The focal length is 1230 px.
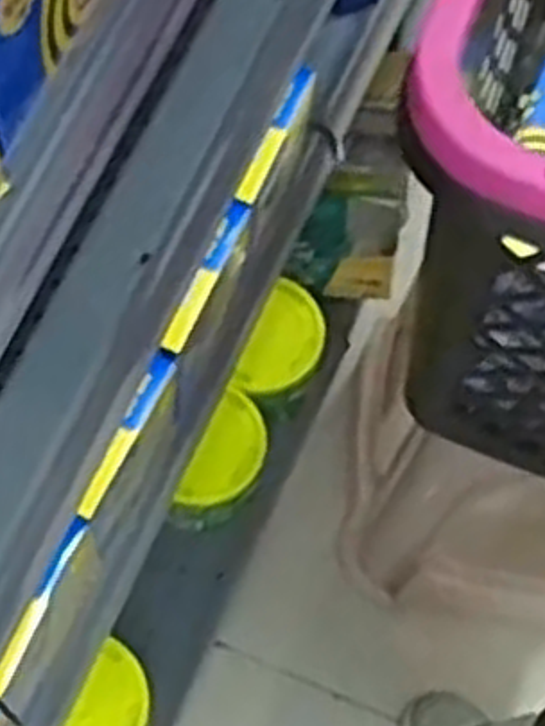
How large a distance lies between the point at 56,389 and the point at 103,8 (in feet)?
0.970

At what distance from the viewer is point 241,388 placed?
49.89 inches

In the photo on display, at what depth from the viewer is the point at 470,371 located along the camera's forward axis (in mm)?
902

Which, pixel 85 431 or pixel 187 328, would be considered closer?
pixel 85 431

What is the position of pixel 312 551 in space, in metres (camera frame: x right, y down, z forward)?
(0.046, 0.220, 1.426)

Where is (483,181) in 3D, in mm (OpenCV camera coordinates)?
(101, -87, 611)

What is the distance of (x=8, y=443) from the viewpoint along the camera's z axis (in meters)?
0.712

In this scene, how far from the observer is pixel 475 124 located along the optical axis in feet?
1.983

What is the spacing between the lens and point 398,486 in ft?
4.481

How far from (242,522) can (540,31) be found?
1.884ft

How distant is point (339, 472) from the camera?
140.8 cm

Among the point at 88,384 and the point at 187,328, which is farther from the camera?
the point at 187,328

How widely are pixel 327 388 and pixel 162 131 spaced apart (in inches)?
26.10

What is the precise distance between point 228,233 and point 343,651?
673mm

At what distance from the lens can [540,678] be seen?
4.514 ft

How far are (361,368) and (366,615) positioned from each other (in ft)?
0.943

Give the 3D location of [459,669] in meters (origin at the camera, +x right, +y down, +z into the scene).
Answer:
(0.209, 0.345, 1.379)

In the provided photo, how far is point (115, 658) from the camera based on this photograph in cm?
115.3

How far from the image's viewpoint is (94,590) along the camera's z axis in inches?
35.58

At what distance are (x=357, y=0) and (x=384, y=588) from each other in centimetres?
64.7
